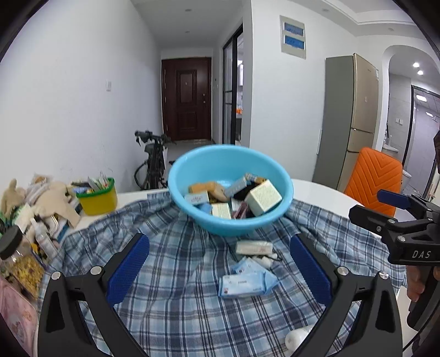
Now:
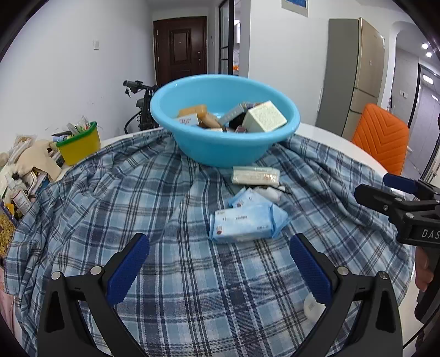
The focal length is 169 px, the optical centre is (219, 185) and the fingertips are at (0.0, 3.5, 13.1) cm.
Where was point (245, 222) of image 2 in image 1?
[245, 285]
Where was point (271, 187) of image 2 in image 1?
[266, 256]
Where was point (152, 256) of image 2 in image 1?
[177, 308]
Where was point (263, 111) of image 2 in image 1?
[262, 191]
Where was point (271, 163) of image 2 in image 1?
[268, 230]
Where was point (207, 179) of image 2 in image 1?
[216, 249]
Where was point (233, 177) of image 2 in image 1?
[236, 249]
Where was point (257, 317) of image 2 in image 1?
[252, 347]
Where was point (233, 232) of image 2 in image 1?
[236, 292]
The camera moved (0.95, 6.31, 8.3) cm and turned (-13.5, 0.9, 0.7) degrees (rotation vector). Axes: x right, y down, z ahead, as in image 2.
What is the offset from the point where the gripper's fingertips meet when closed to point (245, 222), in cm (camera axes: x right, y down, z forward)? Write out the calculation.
Same point in image 1: (245, 285)
Lens distortion: too large to triangulate
Depth ~ 20.5 cm
Right of the camera = (x - centre x) * depth / focal length = (245 - 219) * 20.5 / 169 = 3.2 cm
Down from the camera = (y - centre y) * depth / focal length = (222 - 185) * 20.5 / 169 = 4.5 cm
From the fingertips = (right, down, depth) - fingertips = (3.2, 4.5, 20.5) - (0.0, 3.5, 13.1) = (3.2, 1.0, 7.4) cm
Would closing now pinch that exact spot? no
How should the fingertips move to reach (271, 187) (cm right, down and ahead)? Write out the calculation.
Same point in image 1: (266, 256)
Lens distortion: too large to triangulate
Depth ~ 25.2 cm
Right of the camera = (x - centre x) * depth / focal length = (271 - 219) * 25.2 / 169 = 7.8 cm
Down from the camera = (y - centre y) * depth / focal length = (187 - 185) * 25.2 / 169 = 0.3 cm
From the fingertips = (right, down, depth) - fingertips = (7.8, 0.3, 25.2) - (0.0, 3.5, 13.1) = (7.8, -3.2, 12.1) cm
Would closing now pinch that exact spot? no
